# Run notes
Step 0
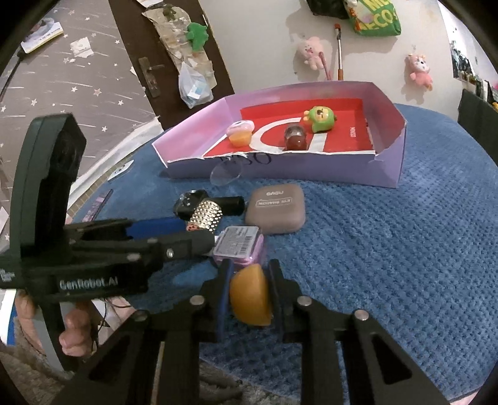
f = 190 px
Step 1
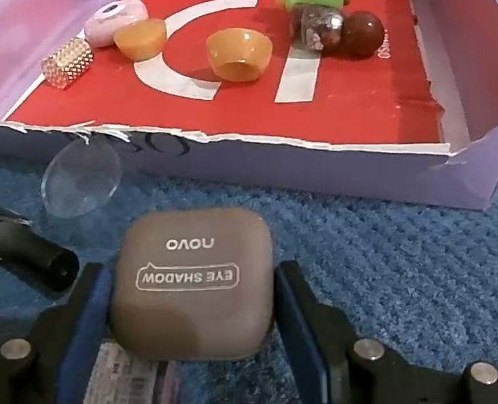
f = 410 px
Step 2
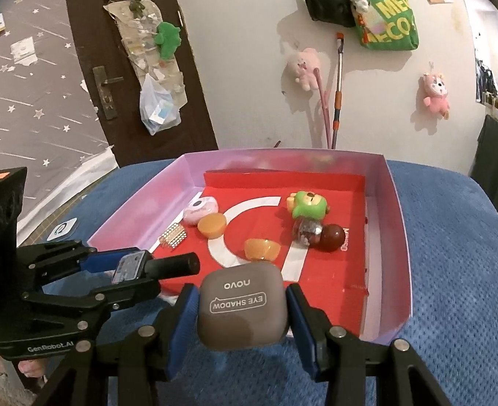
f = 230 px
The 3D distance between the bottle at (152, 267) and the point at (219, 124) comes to 1490 millimetres.
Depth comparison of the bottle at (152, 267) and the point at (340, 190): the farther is the point at (340, 190).
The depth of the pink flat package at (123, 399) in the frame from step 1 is 109 millimetres.
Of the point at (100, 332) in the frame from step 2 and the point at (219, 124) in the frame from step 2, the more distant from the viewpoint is the point at (219, 124) in the frame from step 2.
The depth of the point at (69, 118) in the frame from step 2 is 565 millimetres.
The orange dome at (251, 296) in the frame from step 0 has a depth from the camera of 89 millimetres.
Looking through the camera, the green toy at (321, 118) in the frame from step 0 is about 238 millimetres away.
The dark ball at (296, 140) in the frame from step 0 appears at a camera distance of 211 millimetres.
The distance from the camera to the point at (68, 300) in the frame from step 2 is 99 millimetres.
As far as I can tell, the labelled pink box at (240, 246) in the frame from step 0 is 130 millimetres from the camera.
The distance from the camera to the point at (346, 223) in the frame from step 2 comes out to 252 millimetres.
